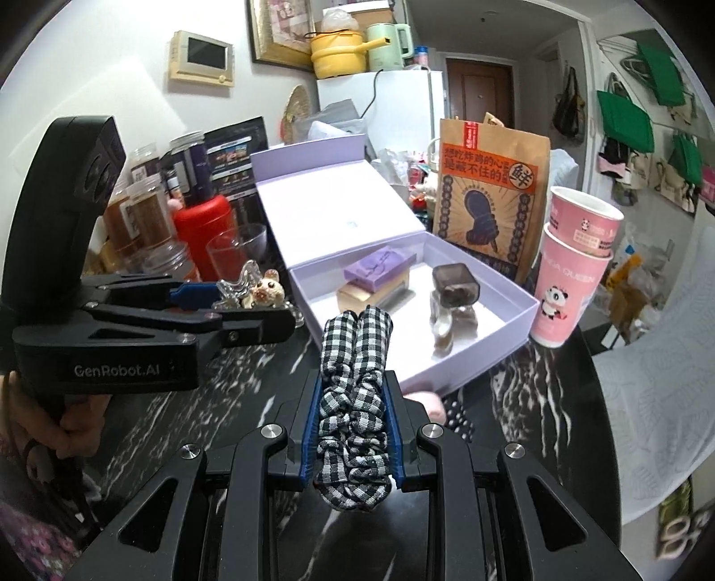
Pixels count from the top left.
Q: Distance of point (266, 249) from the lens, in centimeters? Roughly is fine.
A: Looks like 35 cm.
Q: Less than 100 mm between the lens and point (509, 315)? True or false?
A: false
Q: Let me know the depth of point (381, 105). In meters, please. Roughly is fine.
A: Point (381, 105) sits about 0.86 m away.
